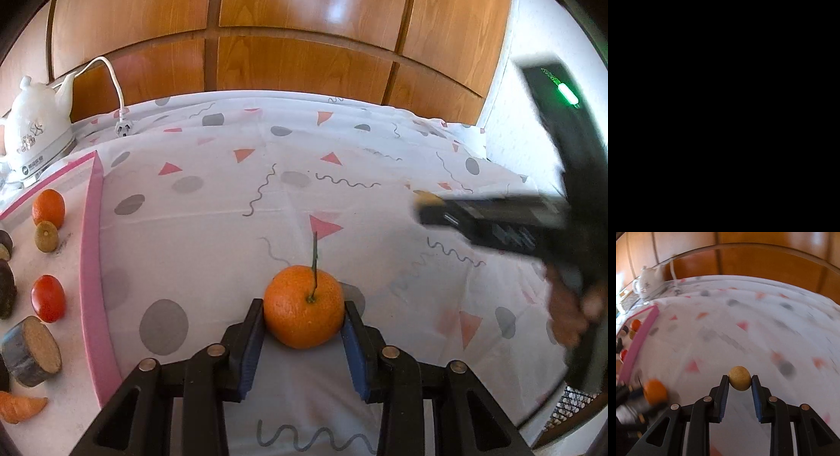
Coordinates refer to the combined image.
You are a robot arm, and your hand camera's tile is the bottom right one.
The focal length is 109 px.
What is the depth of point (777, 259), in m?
0.254
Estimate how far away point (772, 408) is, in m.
0.070
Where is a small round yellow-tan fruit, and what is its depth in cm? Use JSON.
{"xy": [739, 378], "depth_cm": 11.4}
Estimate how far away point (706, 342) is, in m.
0.190
